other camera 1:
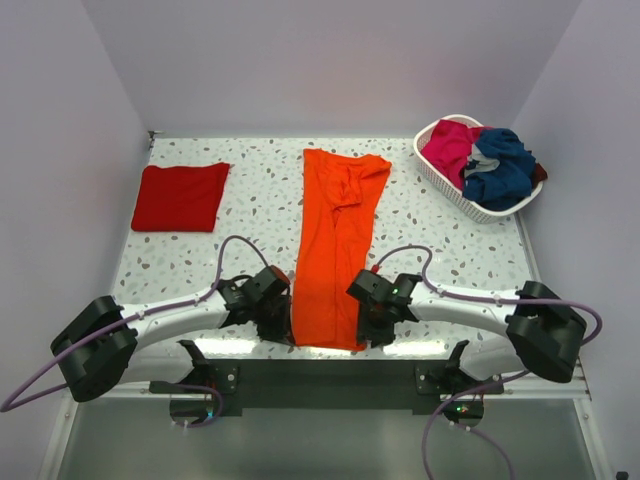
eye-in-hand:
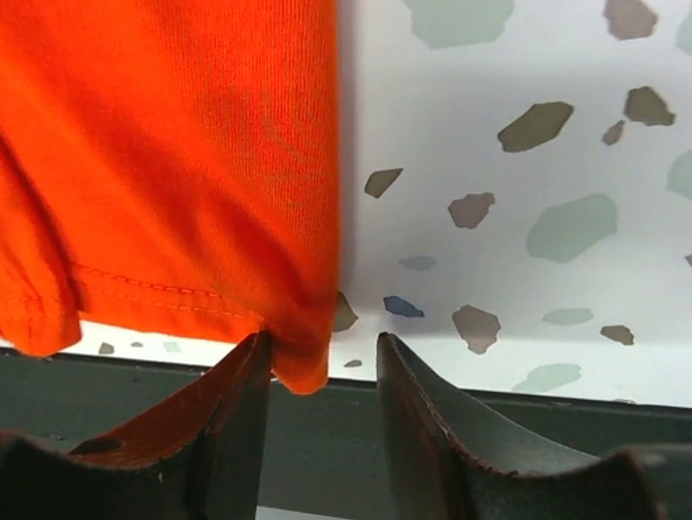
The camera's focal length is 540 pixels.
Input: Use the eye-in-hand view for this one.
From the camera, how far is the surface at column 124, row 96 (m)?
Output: 0.110 meters.
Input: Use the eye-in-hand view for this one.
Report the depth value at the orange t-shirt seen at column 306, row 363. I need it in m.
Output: 0.154 meters.
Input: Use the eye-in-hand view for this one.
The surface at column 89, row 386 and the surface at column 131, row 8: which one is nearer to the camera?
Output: The surface at column 131, row 8.
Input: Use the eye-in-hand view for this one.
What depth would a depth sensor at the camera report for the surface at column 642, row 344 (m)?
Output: 0.141 meters.
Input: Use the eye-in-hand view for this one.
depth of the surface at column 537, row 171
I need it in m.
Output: 0.110 meters.
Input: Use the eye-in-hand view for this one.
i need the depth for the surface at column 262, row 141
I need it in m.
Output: 0.110 meters.
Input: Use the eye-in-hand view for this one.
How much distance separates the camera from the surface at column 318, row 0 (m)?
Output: 0.091 meters.
